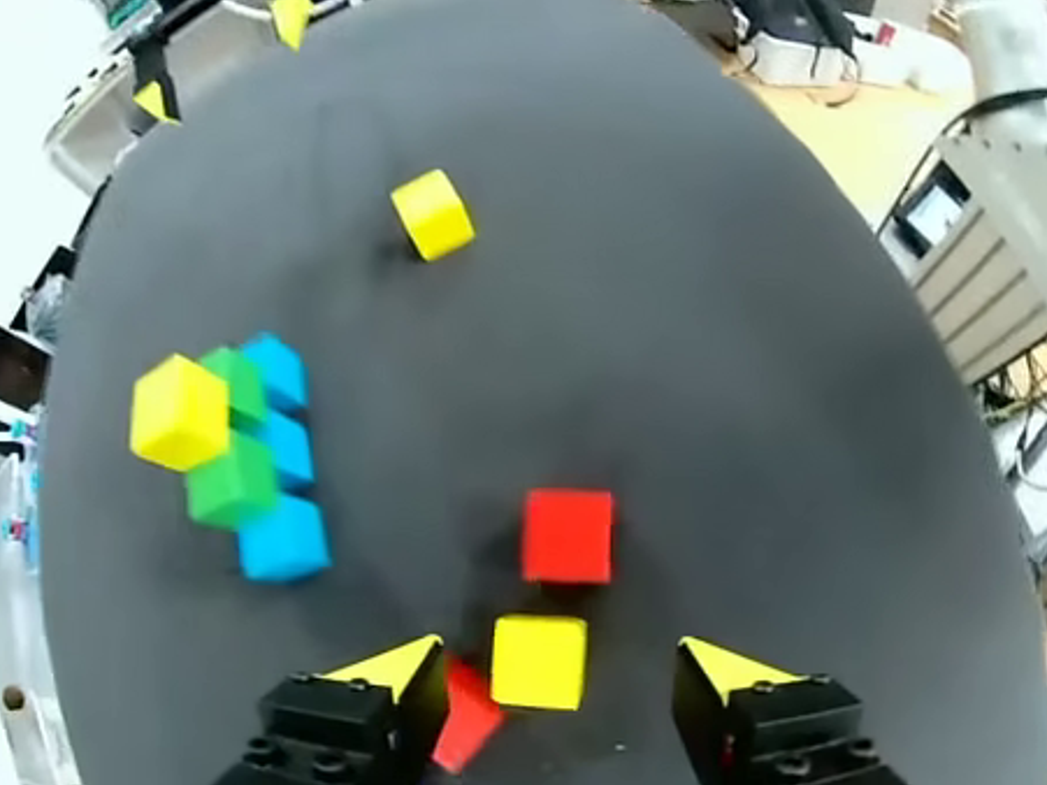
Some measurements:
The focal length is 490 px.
After a horizontal mirror of the image, is the blue cube at (282, 544) found to the right or left of the red cube at (569, 521)?
(A) left
(B) right
B
If this photo were mirrored left-to-right, would the green cube at (235, 486) then appear to the left of the red cube at (569, 521)?
(A) no
(B) yes
A
Would a gripper starting at the left edge of the image have less or more risk of hitting the green cube at (235, 486) than one at the right edge?
(A) less
(B) more
B
If my eyes are on the yellow cube at (539, 658) and I'm where the camera is, should I glance right or left to spot the blue cube at (282, 544)?
(A) left
(B) right
A
